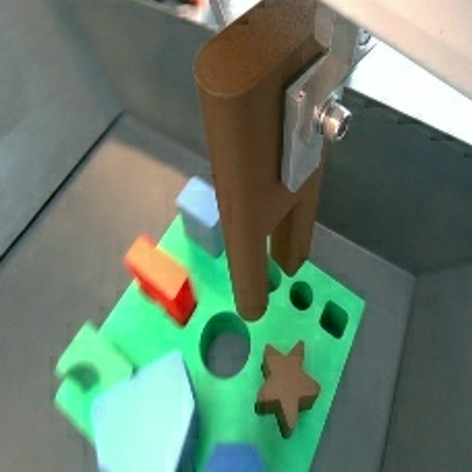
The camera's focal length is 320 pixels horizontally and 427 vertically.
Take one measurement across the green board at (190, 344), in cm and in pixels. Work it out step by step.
Physical span ≈ 23.9 cm
Opposite edges: (111, 317), (334, 393)
Span in the image = √((334 - 111)² + (393 - 317)²) = 236 px
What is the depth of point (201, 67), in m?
0.112
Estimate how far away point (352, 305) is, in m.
0.355
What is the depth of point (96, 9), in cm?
44.5
